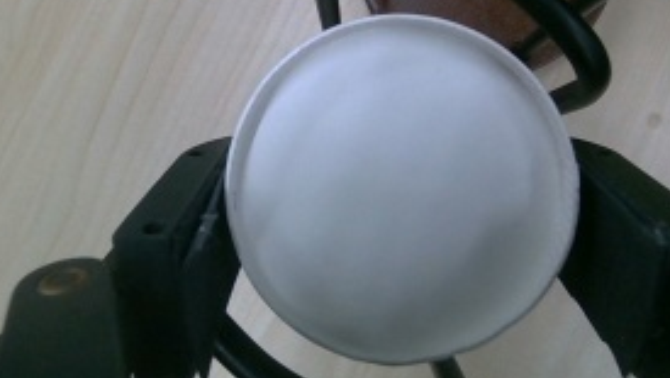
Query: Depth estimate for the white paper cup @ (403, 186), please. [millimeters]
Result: Somewhere near 81mm.
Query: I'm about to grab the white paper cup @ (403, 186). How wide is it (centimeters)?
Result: Somewhere near 5.4cm.
